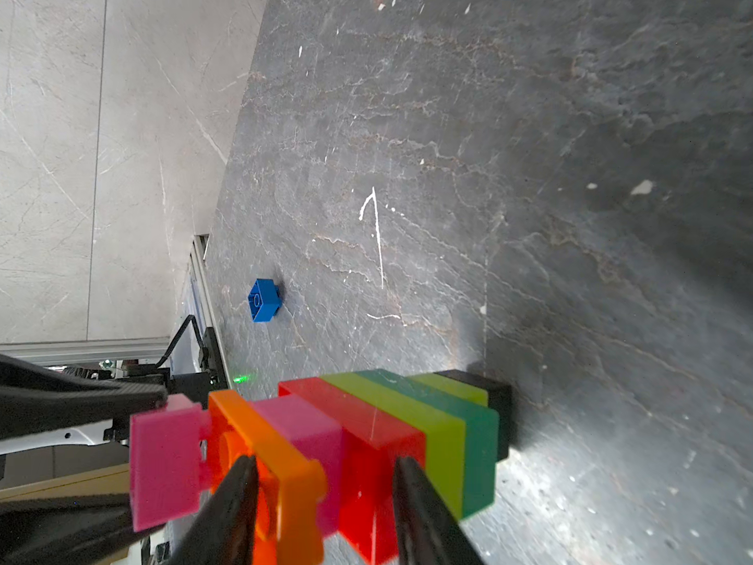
Question: If you slide a sheet of paper up over the printed photo from its bottom edge, which of the blue brick seen at (263, 300) or the red block seen at (389, 433) gets hidden first?
Answer: the red block

Question: Measuring horizontal pixel position from the image's left edge, is the red block seen at (389, 433) farther from that edge than the blue brick seen at (263, 300)?
Answer: yes

Question: Suppose the blue brick seen at (263, 300) is pushed on its right side, camera view. Does it slide toward the red block seen at (389, 433)?
Answer: no

